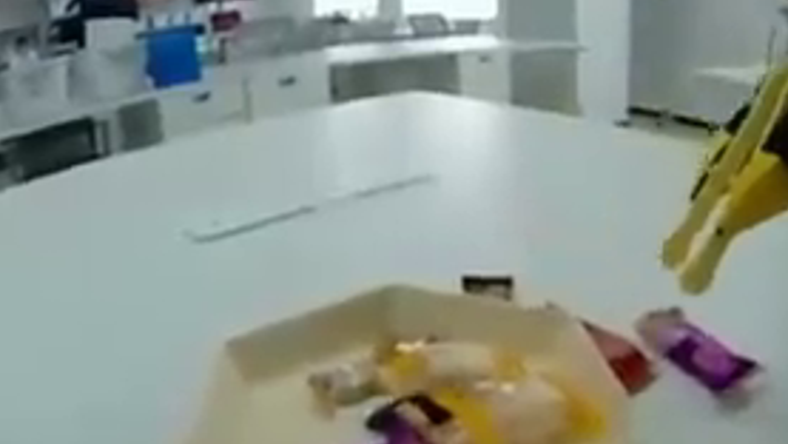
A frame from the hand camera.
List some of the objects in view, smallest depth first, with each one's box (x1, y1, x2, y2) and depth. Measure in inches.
- yellow candy wrapper: [378, 342, 526, 396], 12.2 in
- red candy wrapper: [580, 319, 654, 396], 13.0 in
- purple candy wrapper: [637, 307, 760, 396], 13.7 in
- blue box: [142, 26, 202, 88], 89.7 in

